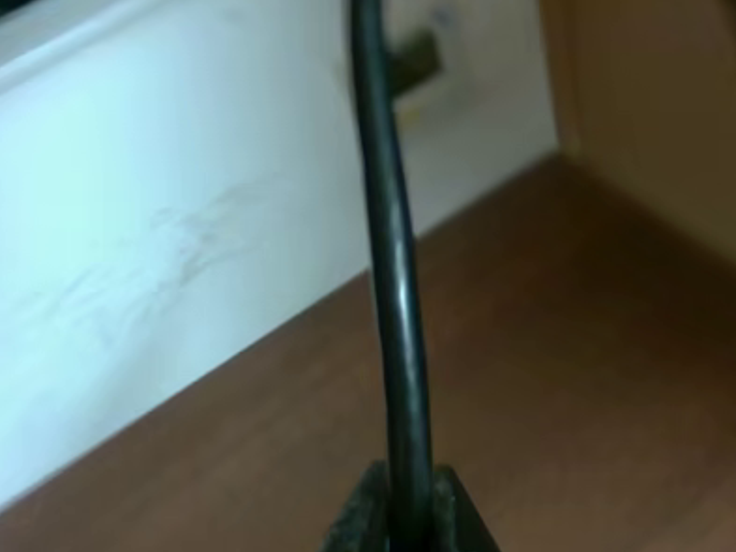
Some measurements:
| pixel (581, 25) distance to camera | 62.6 centimeters |
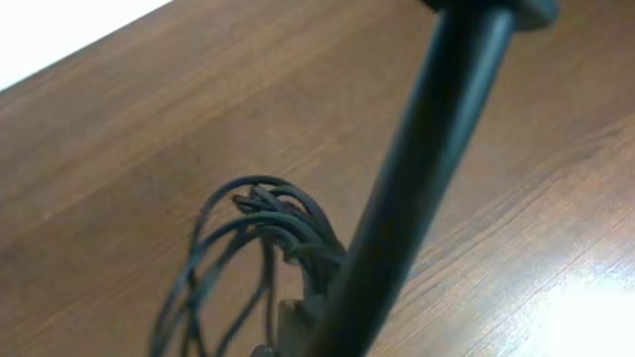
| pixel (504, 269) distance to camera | 51.3 centimeters |
